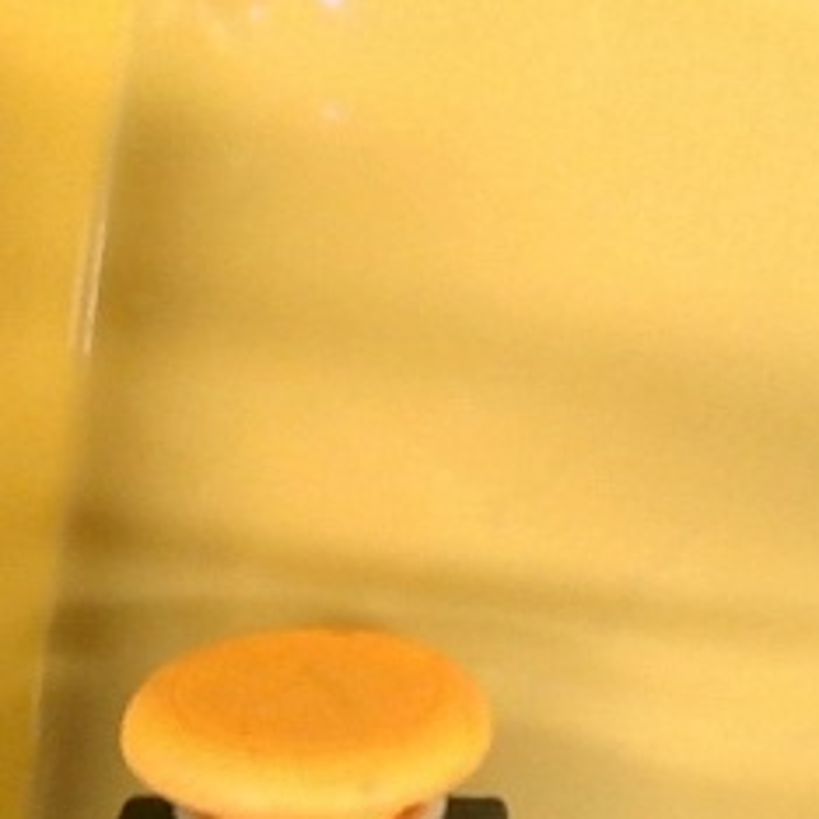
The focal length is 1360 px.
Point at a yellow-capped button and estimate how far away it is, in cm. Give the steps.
Pixel: (306, 743)
Endpoints: (120, 742), (488, 742)
Span in pixels = 488 - 120 = 368 px
Real span ~ 4.0 cm
Distance from the camera = focal length * real span / span in pixels = 1360 * 4.0 / 368 = 14.8 cm
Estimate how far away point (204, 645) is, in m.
0.175
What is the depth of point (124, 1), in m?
0.145
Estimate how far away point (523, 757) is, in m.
0.182
